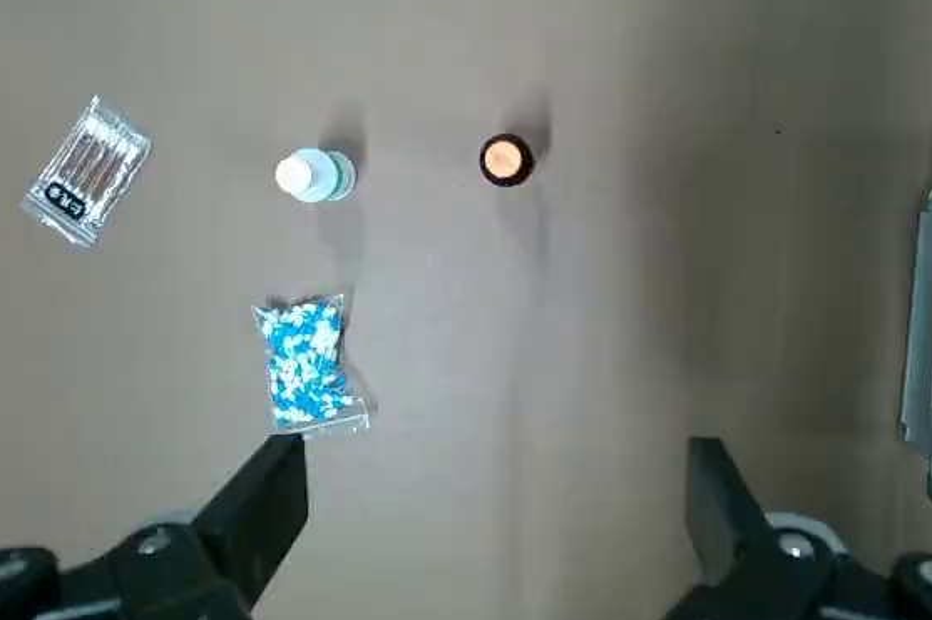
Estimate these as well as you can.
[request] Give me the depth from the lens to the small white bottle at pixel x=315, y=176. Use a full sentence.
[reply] Looking through the camera, the small white bottle at pixel x=315, y=176 is about 535 millimetres away.
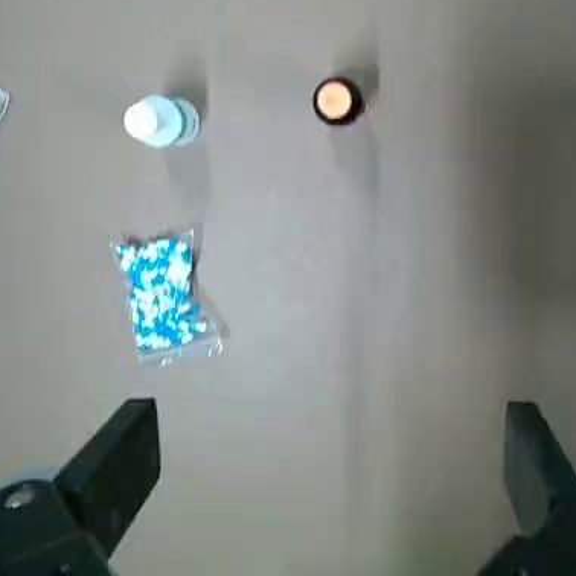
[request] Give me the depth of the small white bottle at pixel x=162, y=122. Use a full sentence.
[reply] Looking through the camera, the small white bottle at pixel x=162, y=122 is about 527 millimetres away.
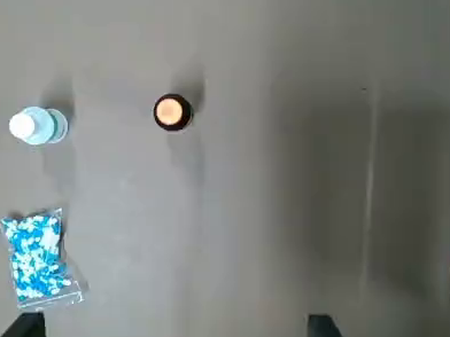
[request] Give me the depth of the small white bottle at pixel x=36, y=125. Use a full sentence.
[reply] Looking through the camera, the small white bottle at pixel x=36, y=125 is about 518 millimetres away.
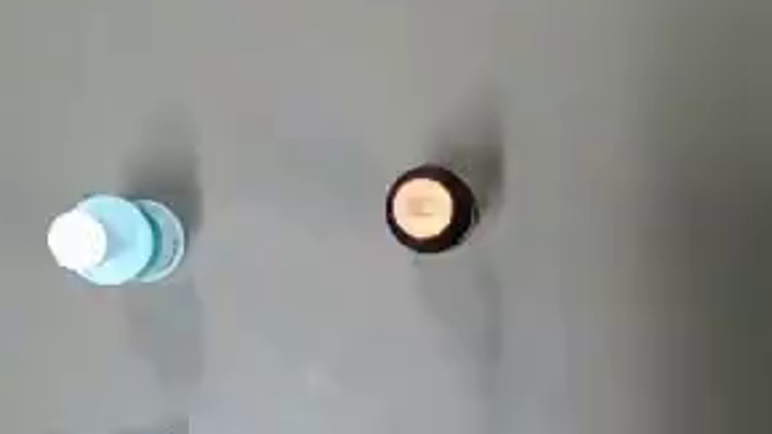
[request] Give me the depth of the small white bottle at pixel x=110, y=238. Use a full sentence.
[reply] Looking through the camera, the small white bottle at pixel x=110, y=238 is about 514 millimetres away.
